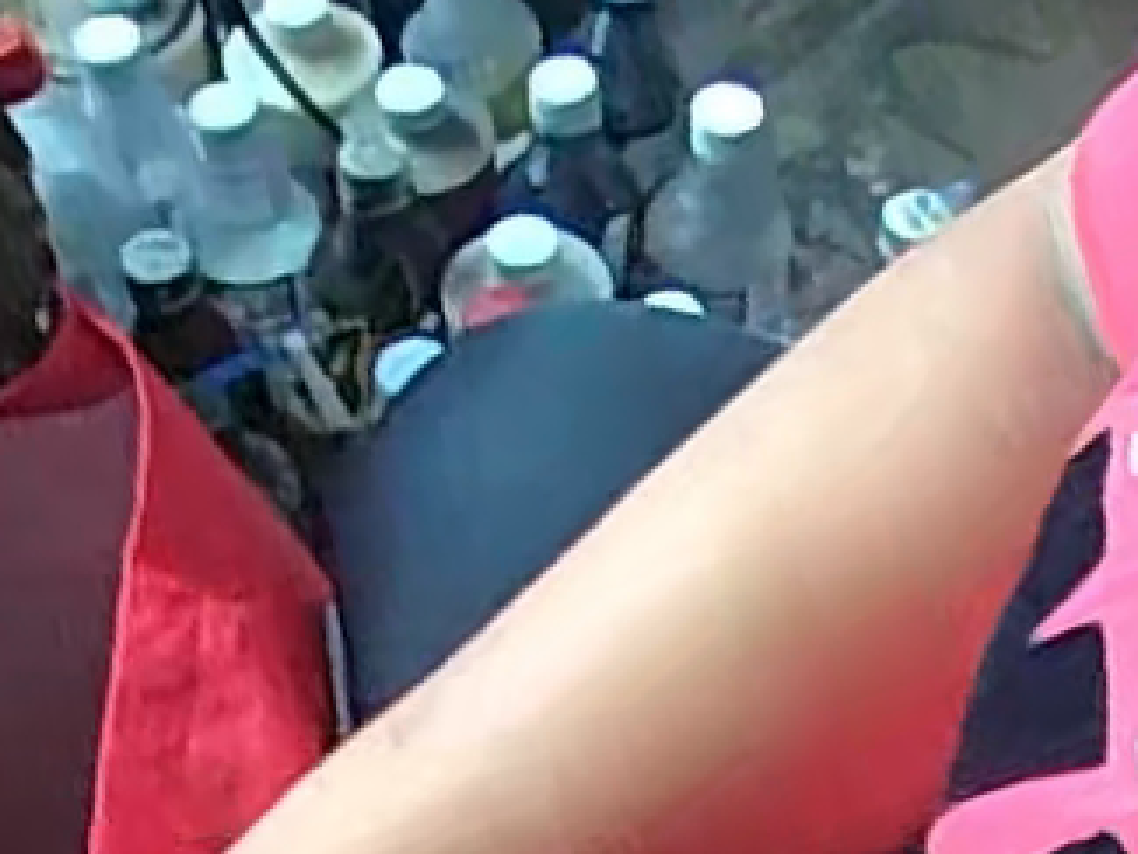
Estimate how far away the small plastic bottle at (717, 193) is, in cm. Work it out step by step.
Edge pixels: (727, 79), (711, 304)
Actual size ≈ 10.5 cm
Size in the image = √((727 - 711)² + (304 - 79)²) = 226 px
Focal length ≈ 2150 px
Depth = focal length · actual size / size in the image = 2150 · 10.5 / 226 = 99.9 cm
